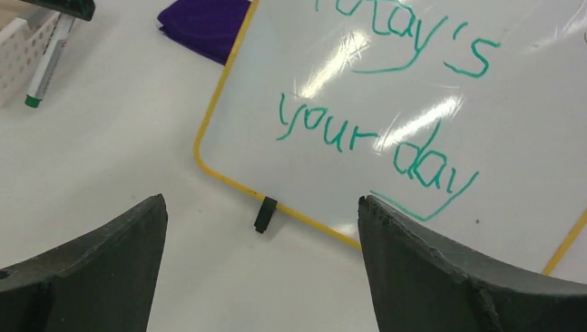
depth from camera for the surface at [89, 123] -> 0.414 m
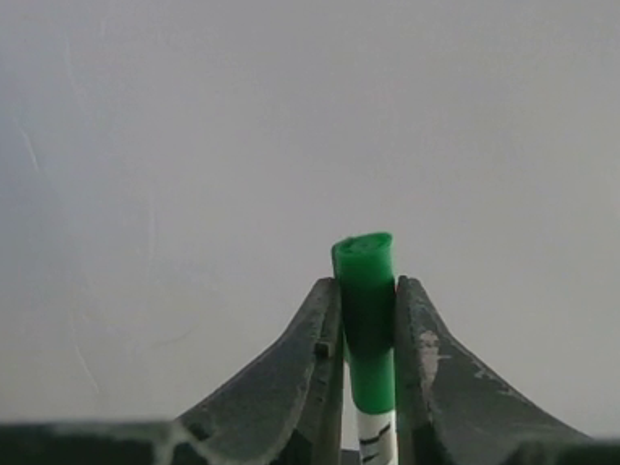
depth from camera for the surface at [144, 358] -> 0.789 m
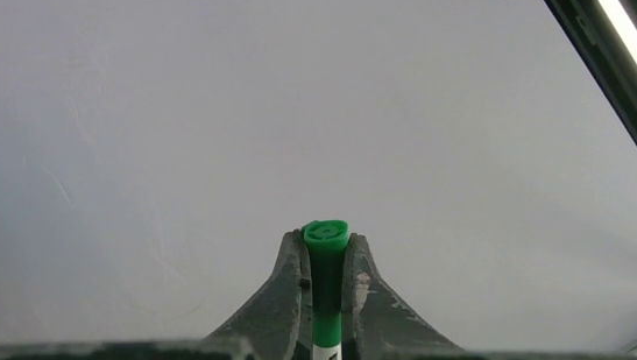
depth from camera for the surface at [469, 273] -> 0.720 m
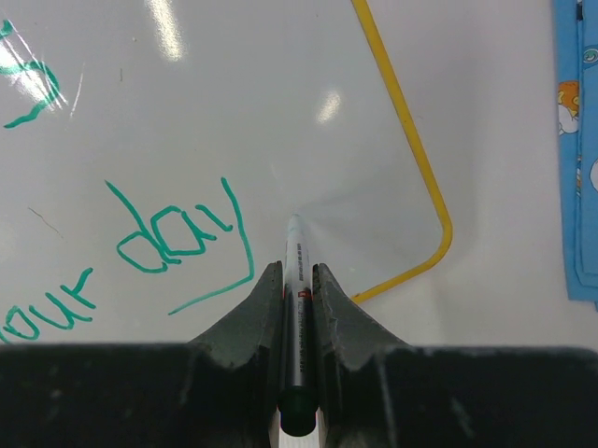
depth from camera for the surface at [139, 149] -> 0.204 m
